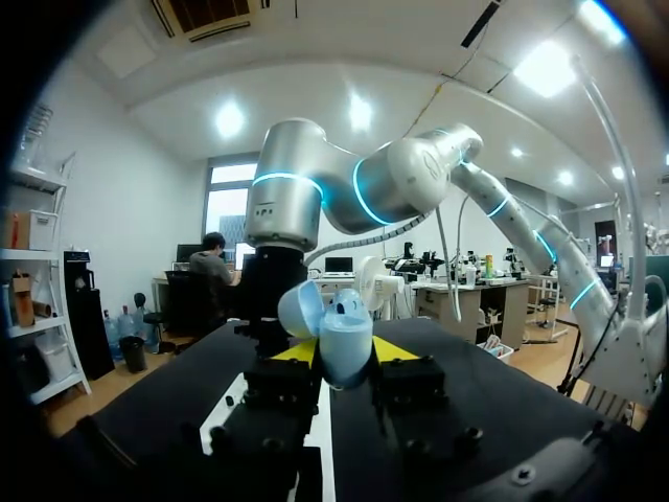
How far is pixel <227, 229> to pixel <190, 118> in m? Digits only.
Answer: 1.74
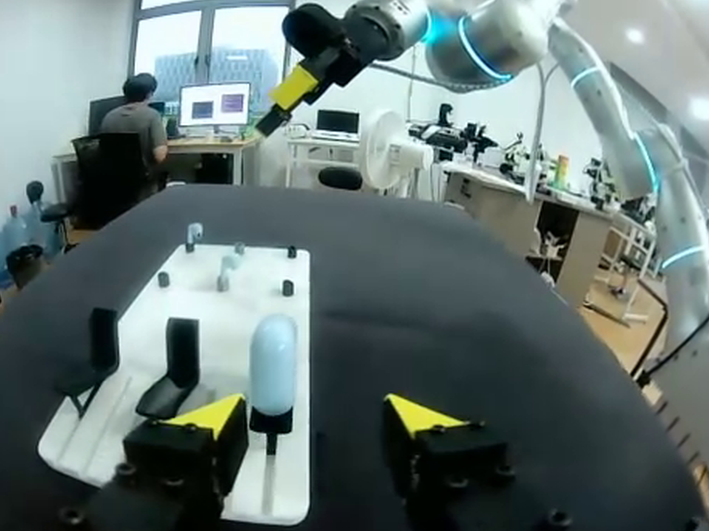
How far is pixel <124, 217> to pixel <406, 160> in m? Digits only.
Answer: 0.95
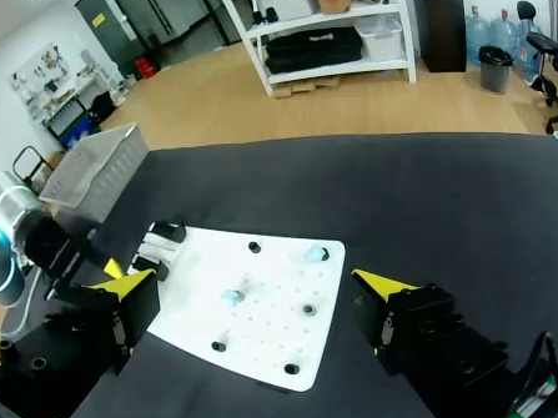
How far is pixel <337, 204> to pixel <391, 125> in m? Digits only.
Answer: 1.30
